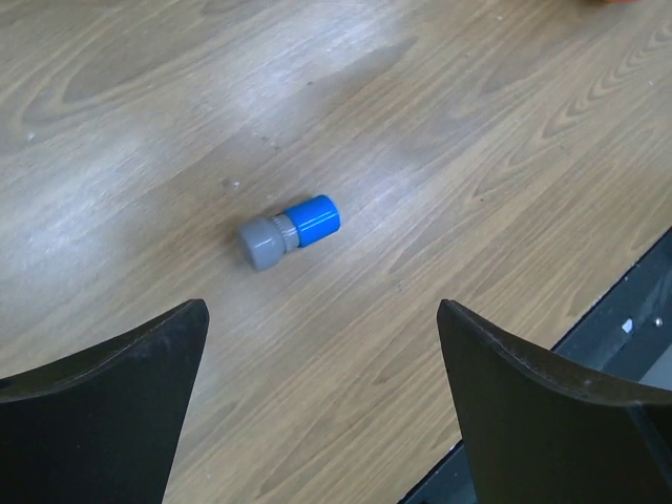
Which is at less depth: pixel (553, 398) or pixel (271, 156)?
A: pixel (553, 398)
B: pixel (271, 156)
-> A: pixel (553, 398)
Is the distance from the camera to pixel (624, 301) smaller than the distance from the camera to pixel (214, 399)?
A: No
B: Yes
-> A: No
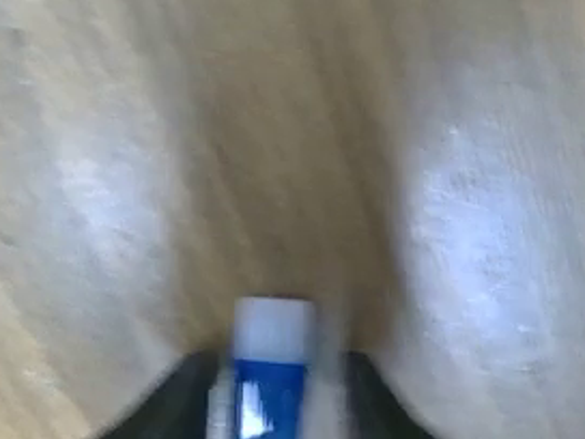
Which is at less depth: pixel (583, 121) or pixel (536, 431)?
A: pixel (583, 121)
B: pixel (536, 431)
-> A: pixel (583, 121)
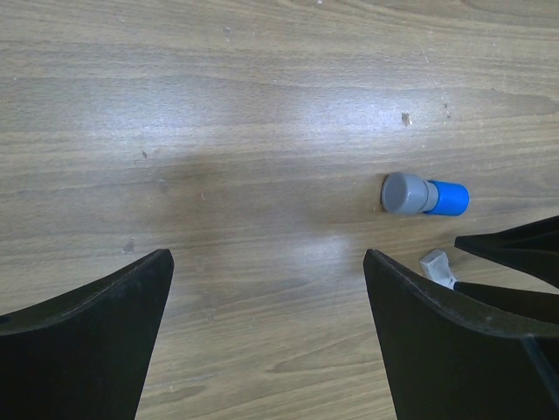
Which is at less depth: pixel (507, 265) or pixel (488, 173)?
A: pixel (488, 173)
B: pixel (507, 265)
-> B: pixel (507, 265)
